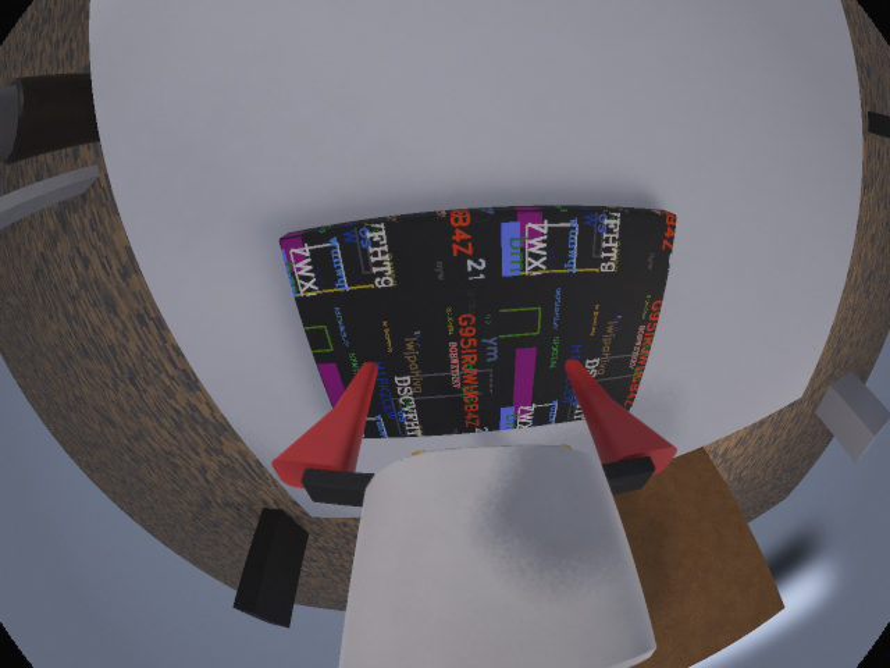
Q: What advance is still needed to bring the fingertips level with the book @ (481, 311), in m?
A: Around 0.048 m forward.
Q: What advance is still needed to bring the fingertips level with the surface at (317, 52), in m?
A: Around 0.061 m forward.
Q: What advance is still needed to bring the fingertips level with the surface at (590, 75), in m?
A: Around 0.064 m forward.
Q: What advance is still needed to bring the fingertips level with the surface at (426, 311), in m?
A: Around 0.048 m forward.
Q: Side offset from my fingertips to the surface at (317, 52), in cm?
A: Roughly 7.5 cm to the left.
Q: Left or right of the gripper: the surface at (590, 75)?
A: Should be right.
